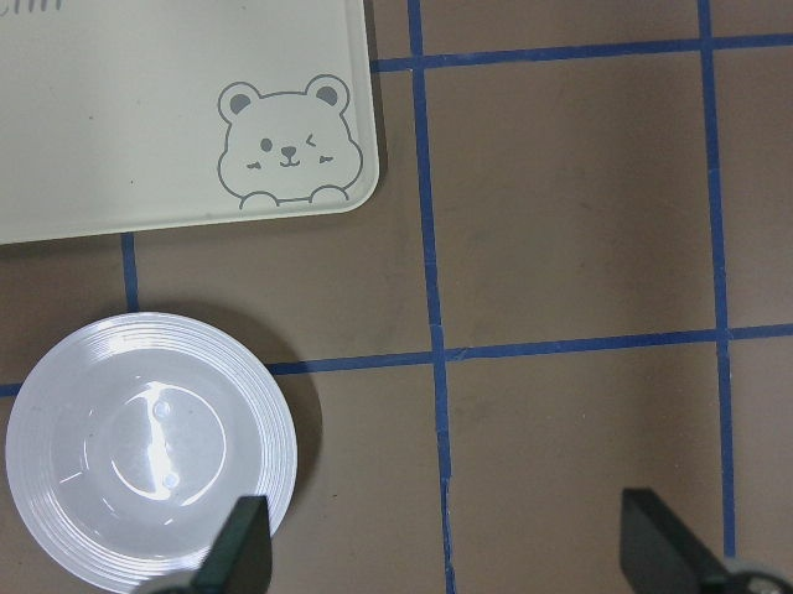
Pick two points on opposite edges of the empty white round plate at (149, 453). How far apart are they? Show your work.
Physical span ≈ 22.2 cm
Edges: (20, 515), (273, 380)
Span in pixels = sqrt((273 - 20)^2 + (515 - 380)^2) = 287 px
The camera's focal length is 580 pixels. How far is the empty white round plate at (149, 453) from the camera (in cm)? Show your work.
Distance from the camera = focal length * physical span / span in pixels = 580 * 22.2 / 287 = 44.9 cm
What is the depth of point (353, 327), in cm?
47.4
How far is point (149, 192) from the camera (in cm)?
46.2
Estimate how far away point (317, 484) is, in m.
0.48
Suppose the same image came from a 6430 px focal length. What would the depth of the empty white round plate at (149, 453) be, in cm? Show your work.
Distance from the camera = focal length * physical span / span in pixels = 6430 * 22.2 / 287 = 497.4 cm
